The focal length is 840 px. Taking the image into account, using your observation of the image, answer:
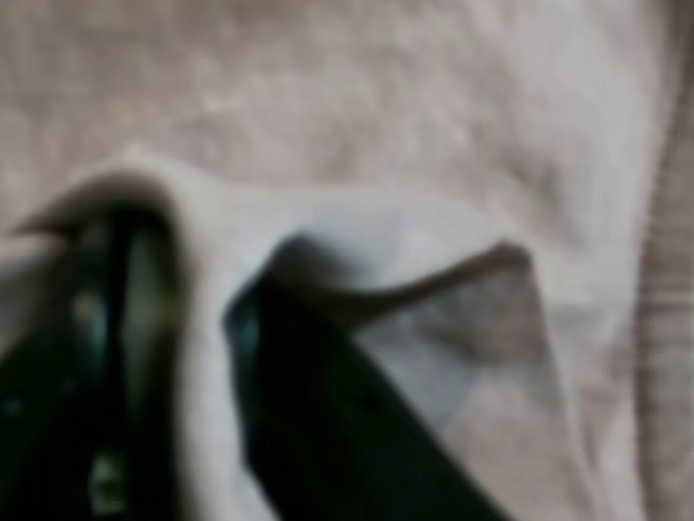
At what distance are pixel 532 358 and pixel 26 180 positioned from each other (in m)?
0.081

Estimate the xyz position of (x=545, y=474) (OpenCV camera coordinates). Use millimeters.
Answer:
(27, 30, 124)

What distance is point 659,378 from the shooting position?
12.9 cm

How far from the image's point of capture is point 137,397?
0.096m

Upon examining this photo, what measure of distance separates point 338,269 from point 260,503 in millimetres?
33

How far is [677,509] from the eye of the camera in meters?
0.126

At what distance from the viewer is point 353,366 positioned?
0.091 meters

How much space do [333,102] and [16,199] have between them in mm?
53

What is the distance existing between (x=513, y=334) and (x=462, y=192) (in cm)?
2.3

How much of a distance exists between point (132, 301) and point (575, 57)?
78 mm

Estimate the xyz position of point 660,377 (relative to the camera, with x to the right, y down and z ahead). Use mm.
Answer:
(43, 17, 129)

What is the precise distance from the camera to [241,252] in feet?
0.326

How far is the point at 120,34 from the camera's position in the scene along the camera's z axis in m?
0.135

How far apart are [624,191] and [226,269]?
6.5 cm

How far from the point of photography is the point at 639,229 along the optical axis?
13.3 centimetres

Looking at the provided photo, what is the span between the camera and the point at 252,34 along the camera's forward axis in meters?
0.136

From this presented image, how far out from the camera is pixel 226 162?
0.132m

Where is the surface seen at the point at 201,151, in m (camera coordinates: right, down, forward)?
(-0.023, -0.017, 0.132)
